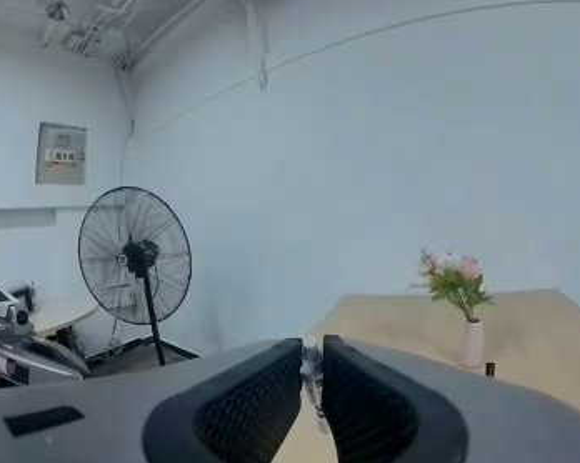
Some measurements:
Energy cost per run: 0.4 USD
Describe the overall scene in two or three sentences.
A room with pale walls has a large black standing fan near the corner and a light wooden table with a vase of pink flowers on the right. A grey metal box is mounted on the left wall, and pipes run along the ceiling. In the foreground, two dark gripper fingers hold a slim, light-coloured object.
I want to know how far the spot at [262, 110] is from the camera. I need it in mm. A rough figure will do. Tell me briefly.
1478 mm from the camera.
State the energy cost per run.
0.4 USD
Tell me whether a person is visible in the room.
No, nobody is visible.
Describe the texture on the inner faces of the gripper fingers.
A fine, grid-like texture
